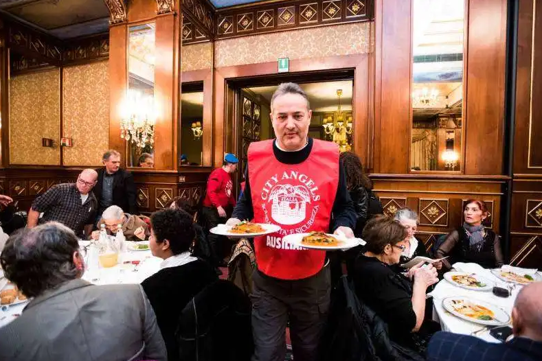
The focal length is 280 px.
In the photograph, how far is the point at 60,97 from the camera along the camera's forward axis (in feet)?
20.9

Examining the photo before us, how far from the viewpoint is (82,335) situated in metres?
0.91

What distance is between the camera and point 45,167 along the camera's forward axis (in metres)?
5.97

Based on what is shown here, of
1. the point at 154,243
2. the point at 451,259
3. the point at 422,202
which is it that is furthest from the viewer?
the point at 422,202

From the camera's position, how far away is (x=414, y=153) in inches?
146

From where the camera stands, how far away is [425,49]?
364cm

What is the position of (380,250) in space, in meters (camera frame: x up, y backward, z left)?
(-0.44, -1.77, -0.69)

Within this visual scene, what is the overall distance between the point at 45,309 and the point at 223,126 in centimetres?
466

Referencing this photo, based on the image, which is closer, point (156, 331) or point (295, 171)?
point (156, 331)

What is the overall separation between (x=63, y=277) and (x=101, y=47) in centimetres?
662

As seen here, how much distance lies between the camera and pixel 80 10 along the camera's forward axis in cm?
521

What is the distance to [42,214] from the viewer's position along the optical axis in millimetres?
3182

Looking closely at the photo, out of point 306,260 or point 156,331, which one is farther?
point 306,260

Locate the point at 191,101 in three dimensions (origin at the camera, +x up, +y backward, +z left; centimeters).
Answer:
(261, -935, 265)

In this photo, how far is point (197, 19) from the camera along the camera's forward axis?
4.79 m

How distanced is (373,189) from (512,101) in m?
1.91

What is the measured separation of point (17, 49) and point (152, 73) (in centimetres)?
336

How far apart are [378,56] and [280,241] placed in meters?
3.34

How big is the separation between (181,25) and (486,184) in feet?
16.0

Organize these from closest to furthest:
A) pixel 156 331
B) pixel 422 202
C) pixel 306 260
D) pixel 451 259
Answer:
pixel 156 331 < pixel 306 260 < pixel 451 259 < pixel 422 202

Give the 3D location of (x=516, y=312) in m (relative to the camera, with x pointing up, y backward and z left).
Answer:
(-0.44, -0.93, -0.82)

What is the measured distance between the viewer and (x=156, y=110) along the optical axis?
4576 mm

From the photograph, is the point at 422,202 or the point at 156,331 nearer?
the point at 156,331
